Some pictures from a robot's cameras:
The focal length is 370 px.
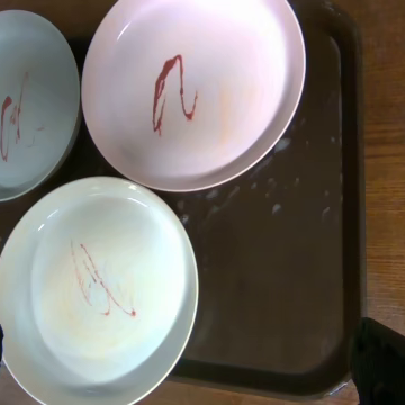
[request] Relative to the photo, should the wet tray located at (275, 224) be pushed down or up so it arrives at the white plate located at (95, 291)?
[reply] Down.
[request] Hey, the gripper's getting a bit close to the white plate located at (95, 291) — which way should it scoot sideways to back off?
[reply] Right.
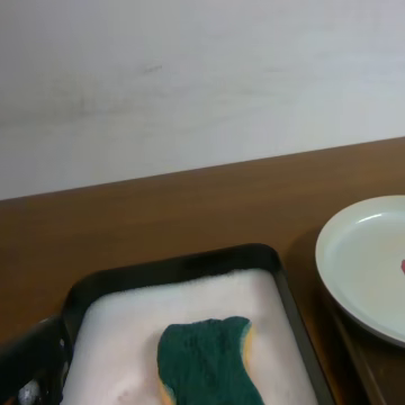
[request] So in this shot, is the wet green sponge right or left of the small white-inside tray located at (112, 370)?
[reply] Right.
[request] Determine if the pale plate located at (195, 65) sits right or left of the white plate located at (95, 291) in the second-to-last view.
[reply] Right.
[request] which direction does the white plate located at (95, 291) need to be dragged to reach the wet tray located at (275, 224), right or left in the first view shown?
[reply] Right.
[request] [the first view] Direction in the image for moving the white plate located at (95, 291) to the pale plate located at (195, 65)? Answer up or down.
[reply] Up.
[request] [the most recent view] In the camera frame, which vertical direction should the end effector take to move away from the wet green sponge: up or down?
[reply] Up.
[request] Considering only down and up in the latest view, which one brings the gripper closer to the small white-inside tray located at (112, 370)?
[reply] Down.
